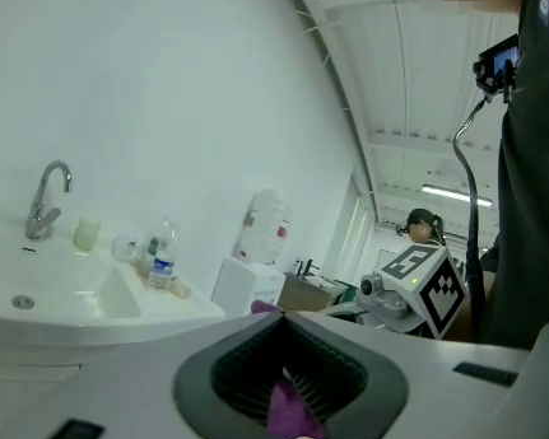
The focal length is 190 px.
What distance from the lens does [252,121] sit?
1101mm

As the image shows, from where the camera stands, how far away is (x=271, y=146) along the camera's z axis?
1.297m

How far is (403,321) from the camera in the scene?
14.0 cm

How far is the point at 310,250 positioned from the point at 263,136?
1.432 meters

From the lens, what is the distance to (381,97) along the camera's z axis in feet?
6.140

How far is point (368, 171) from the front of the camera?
130.98 inches

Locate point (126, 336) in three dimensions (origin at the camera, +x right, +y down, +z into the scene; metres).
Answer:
(-0.300, 0.234, 0.299)

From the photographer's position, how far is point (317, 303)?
1.577 m

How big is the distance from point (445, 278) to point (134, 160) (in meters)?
0.925

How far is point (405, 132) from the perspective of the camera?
7.332ft

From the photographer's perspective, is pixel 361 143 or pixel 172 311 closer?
pixel 172 311

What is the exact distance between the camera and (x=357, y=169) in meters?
3.106

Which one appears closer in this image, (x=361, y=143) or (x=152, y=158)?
(x=152, y=158)

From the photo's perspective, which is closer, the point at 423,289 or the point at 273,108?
the point at 423,289

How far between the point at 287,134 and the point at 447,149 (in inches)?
88.61

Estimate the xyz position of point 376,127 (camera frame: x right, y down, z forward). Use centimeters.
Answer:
(147.4, -134.9, 243.6)

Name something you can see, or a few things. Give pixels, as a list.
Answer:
- small purple scrap (291, 411)

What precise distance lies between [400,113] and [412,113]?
0.145m
